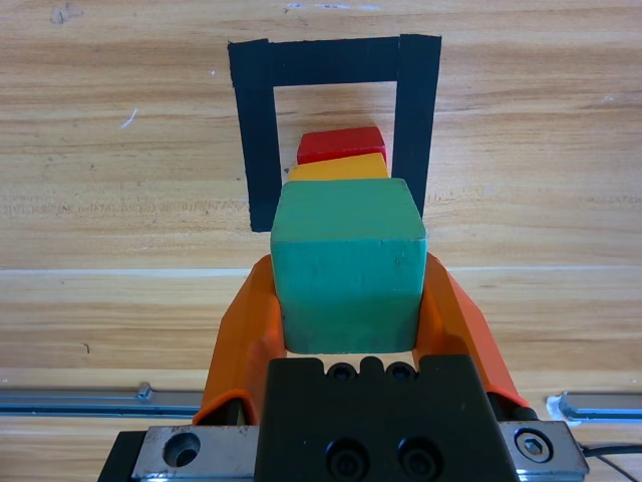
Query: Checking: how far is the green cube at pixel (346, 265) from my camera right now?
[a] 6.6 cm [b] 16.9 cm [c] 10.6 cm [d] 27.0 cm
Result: c
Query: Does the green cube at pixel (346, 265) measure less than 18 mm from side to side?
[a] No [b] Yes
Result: a
